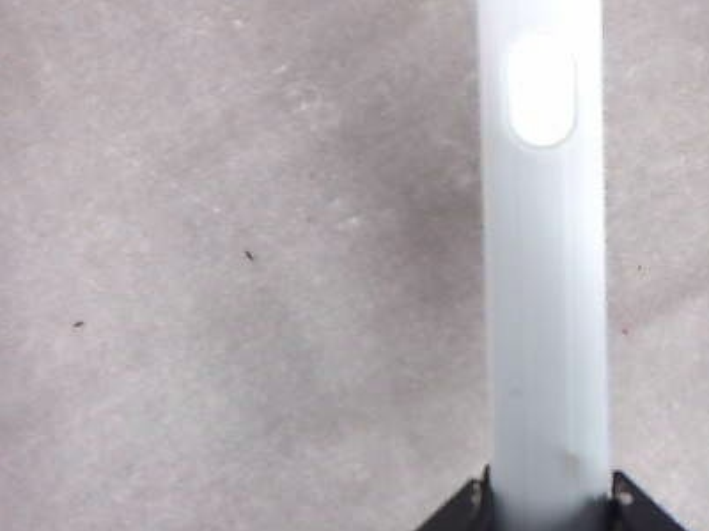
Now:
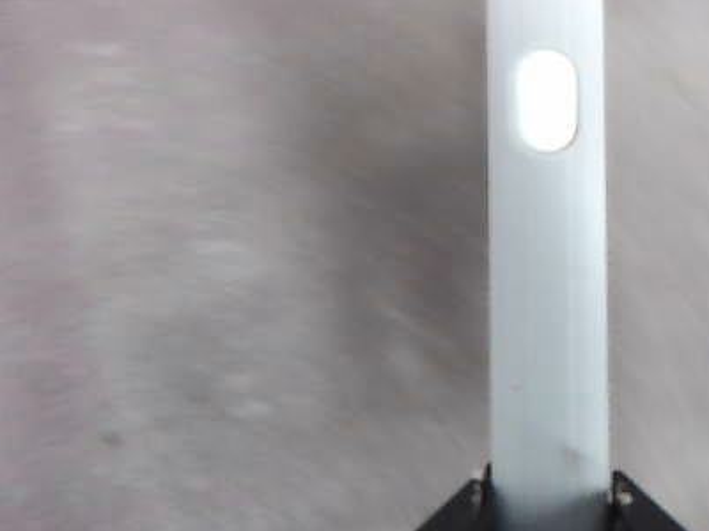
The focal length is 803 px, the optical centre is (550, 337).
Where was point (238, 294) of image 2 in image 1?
[332, 143]
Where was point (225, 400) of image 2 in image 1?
[333, 221]
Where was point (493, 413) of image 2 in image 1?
moved
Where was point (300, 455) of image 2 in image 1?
[393, 256]
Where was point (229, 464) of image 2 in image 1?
[341, 267]
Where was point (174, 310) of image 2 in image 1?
[286, 160]
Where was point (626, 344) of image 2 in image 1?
[638, 148]
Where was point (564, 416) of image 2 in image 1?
moved
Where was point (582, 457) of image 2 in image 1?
moved
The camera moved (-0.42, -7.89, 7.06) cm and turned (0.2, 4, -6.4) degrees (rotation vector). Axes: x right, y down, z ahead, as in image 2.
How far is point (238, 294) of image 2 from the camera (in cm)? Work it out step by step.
In image 1: (332, 143)
Lens distortion: small
Without the rotation = (332, 143) rotated by (-0.2, -4, 6.4) degrees = (294, 115)
Parallax in y = 115 - 294 = -179 px
Pixels from centre = 115 - 337 = -222 px
Depth = (focal length * move down - pixels from centre * move ahead) / parallax = (803 * (-7.89) - (-222) * 7.06) / (-179) = (-6335.67 - (-1567.32)) / (-179) = -4768.35 / (-179) = 26.6 cm
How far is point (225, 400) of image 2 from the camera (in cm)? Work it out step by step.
In image 1: (333, 221)
Lens distortion: small
Without the rotation = (333, 221) rotated by (-0.2, -4, 6.4) degrees = (286, 194)
Parallax in y = 194 - 400 = -206 px
Pixels from centre = 194 - 337 = -143 px
Depth = (focal length * move down - pixels from centre * move ahead) / parallax = (803 * (-7.89) - (-143) * 7.06) / (-206) = (-6335.67 - (-1009.58)) / (-206) = -5326.09 / (-206) = 25.9 cm
